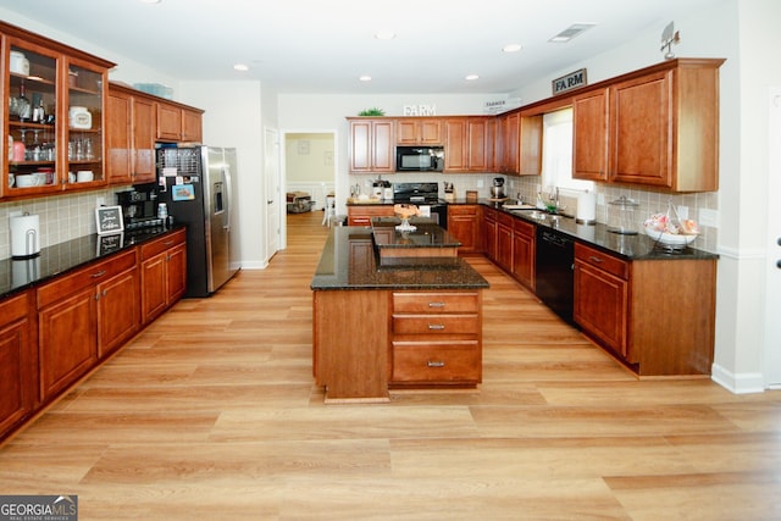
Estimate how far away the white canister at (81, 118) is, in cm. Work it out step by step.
Edges: (68, 118), (92, 118)
Physical size: about 17.2 cm
Size in pixels = 92 - 68 = 24 px
Focal length: about 580 px
Distance = focal length * physical size / size in pixels = 580 * 17.2 / 24 = 415.7 cm
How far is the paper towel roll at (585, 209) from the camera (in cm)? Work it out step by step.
Edges: (586, 190), (585, 224)
Physical size: about 35.1 cm
Size in pixels = sqrt((586 - 585)^2 + (224 - 190)^2) = 34 px
Distance = focal length * physical size / size in pixels = 580 * 35.1 / 34 = 598.8 cm
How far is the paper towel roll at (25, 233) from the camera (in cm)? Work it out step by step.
Edges: (25, 213), (25, 258)
Physical size: about 30.1 cm
Size in pixels = 258 - 213 = 45 px
Distance = focal length * physical size / size in pixels = 580 * 30.1 / 45 = 388.0 cm
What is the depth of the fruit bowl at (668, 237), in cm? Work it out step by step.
Edges: (644, 231), (697, 237)
Physical size: about 37.6 cm
Size in pixels = sqrt((697 - 644)^2 + (237 - 231)^2) = 53 px
Distance = focal length * physical size / size in pixels = 580 * 37.6 / 53 = 411.5 cm
